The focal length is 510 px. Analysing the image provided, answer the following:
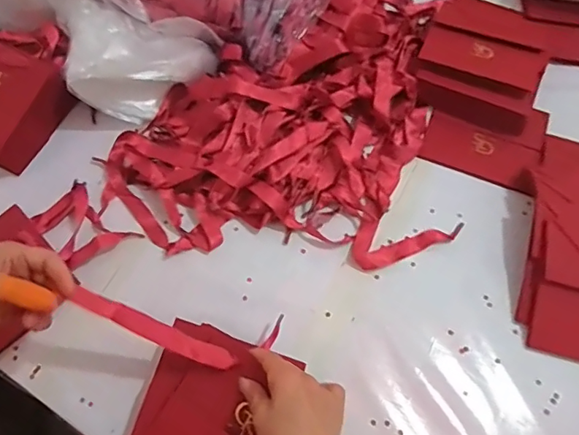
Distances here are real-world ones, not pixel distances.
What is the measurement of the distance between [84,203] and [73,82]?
15.1cm

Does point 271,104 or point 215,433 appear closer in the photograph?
point 215,433

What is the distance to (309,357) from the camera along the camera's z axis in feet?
1.859

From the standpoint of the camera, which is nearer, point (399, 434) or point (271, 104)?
point (399, 434)

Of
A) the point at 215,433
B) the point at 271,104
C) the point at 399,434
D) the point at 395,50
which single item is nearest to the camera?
the point at 215,433

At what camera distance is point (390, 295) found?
1.979 feet

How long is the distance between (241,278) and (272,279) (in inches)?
1.42

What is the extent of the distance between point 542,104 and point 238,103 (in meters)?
0.425

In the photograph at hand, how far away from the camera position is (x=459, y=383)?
57.2 cm

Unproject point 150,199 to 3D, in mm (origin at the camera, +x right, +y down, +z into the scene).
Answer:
(-176, -23, 616)

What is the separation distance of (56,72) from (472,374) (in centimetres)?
58.8

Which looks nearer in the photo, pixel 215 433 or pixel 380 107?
pixel 215 433

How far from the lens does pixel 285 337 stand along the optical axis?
1.880ft

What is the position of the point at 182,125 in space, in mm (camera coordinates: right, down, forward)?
(-141, -120, 637)

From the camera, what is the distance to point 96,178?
63.3 cm

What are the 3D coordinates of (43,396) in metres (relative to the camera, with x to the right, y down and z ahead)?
(-0.261, 0.188, 0.517)

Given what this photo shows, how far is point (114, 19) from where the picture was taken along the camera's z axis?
24.60 inches

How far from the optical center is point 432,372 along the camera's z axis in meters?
0.576

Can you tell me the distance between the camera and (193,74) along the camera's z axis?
2.163 feet

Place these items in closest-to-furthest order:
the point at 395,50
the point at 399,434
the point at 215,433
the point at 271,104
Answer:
1. the point at 215,433
2. the point at 399,434
3. the point at 271,104
4. the point at 395,50

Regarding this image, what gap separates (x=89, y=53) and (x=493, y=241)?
0.541m

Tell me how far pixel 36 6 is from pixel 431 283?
0.637 meters

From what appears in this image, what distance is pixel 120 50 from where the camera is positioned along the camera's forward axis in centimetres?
62.6
